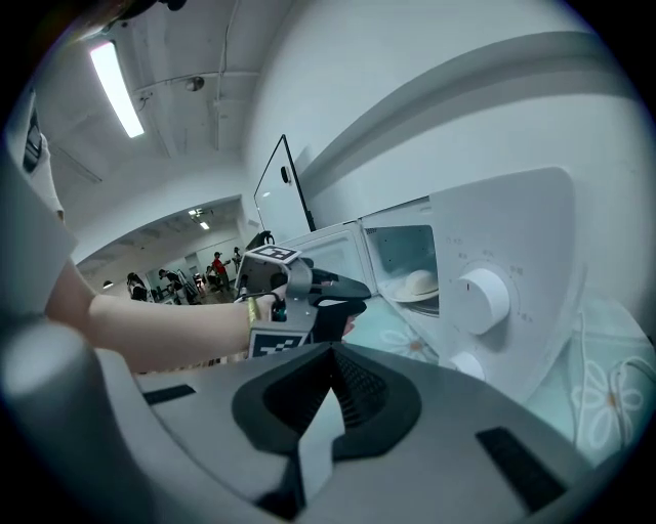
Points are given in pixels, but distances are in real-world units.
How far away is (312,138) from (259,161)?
4.067 feet

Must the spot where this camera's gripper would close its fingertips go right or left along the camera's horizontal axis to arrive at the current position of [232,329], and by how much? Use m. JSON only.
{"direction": "left", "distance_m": 0.095}

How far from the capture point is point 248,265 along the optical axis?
205 millimetres

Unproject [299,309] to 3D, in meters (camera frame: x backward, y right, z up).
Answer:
(-0.160, -0.033, -0.050)

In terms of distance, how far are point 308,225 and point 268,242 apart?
0.56 metres

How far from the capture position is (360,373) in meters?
0.07

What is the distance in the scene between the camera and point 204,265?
12.235 feet

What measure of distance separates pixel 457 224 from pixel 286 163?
1.14 meters

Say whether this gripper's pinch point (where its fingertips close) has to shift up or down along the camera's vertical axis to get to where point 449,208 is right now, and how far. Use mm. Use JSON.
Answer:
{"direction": "up", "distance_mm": 91}

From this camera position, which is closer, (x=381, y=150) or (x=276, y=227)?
(x=381, y=150)

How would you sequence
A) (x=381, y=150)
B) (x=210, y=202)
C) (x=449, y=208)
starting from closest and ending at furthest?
(x=449, y=208), (x=381, y=150), (x=210, y=202)

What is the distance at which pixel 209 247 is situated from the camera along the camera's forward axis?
3773 millimetres

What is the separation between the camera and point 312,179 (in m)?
1.25

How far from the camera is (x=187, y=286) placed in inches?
127.76

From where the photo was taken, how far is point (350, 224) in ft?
1.43

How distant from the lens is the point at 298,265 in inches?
7.57

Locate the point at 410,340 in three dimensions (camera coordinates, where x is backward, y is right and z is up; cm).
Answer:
(-27.7, 16.3, -15.9)

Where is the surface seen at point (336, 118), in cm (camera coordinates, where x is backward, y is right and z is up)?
(-66.9, 3.4, 79.0)

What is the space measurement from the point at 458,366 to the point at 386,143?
3.082ft

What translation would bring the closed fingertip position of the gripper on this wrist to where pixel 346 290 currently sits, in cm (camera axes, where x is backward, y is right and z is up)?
(-12.1, 3.2, 1.2)

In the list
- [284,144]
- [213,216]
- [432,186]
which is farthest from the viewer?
[213,216]

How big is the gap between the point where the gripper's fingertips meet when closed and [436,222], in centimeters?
12.4

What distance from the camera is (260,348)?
0.427 feet

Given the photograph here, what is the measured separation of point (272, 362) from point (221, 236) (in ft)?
15.85

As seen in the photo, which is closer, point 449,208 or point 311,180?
point 449,208

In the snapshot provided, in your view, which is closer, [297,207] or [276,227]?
[297,207]

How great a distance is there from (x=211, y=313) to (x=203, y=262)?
498.1cm
